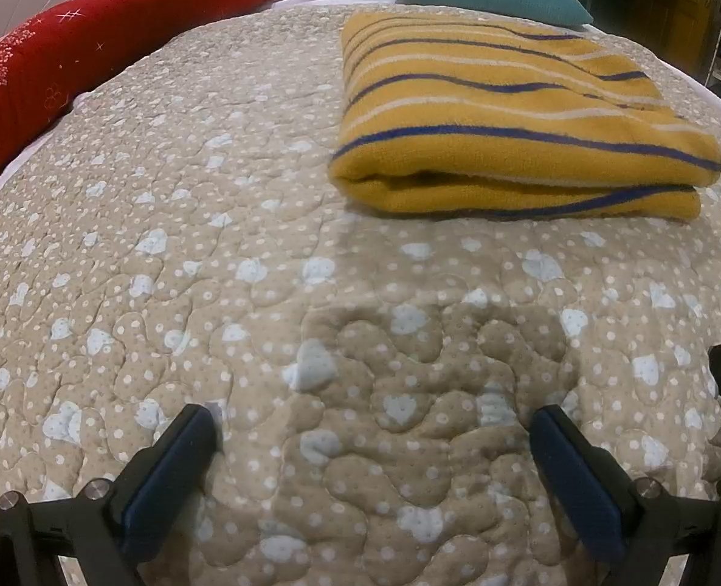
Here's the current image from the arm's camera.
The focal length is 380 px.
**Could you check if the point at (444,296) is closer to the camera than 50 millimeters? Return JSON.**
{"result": false}

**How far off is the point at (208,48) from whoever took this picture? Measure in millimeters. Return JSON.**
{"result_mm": 365}

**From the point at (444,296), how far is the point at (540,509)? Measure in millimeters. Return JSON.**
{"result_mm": 77}

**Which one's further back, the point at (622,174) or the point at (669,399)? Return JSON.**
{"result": "point at (622,174)"}

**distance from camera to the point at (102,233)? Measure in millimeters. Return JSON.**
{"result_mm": 163}

